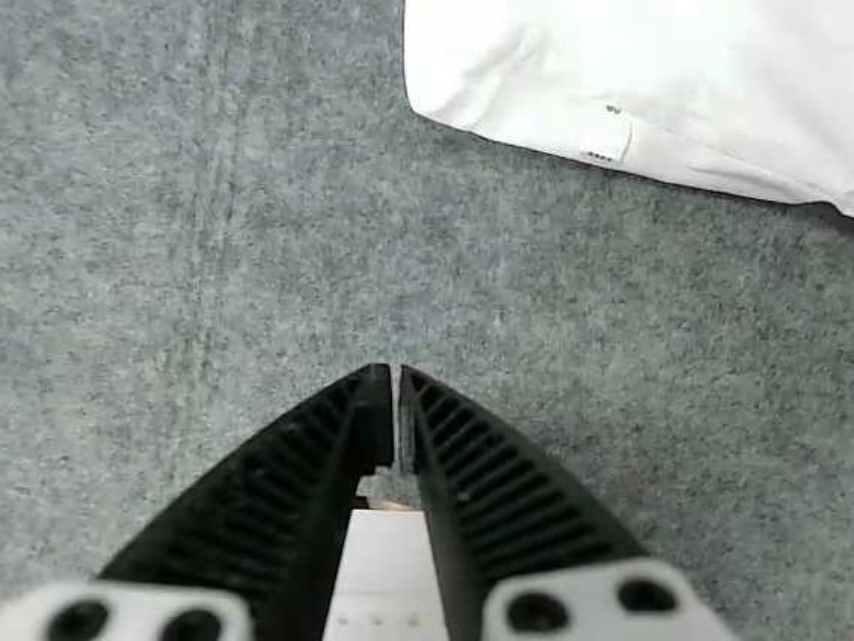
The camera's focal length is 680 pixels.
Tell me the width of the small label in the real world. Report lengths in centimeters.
1.6 cm

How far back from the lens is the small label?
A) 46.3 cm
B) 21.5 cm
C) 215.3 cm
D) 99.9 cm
B) 21.5 cm

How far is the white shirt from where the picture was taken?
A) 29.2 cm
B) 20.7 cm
B) 20.7 cm

